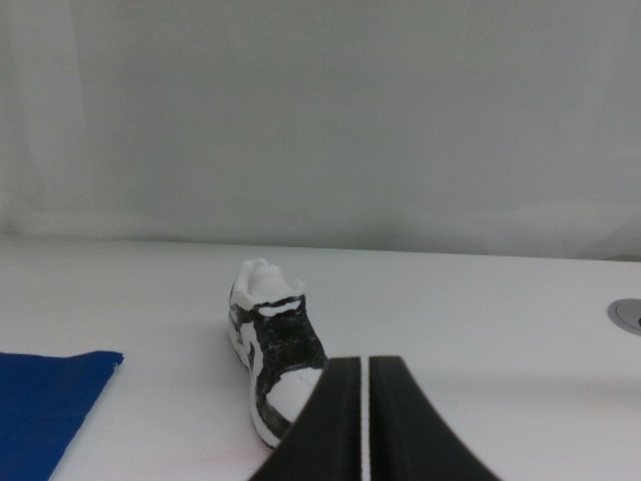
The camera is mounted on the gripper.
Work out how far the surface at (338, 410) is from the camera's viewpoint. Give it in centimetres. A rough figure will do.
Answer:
Roughly 9cm from the viewpoint.
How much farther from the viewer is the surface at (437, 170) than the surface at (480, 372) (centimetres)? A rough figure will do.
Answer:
Around 15cm deeper.
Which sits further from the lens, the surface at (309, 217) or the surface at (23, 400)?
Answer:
The more distant is the surface at (309, 217).
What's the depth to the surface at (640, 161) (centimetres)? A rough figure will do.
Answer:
56cm, roughly.
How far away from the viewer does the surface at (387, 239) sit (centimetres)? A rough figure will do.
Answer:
About 60cm from the camera.
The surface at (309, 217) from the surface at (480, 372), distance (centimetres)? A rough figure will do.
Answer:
Roughly 25cm in a straight line.
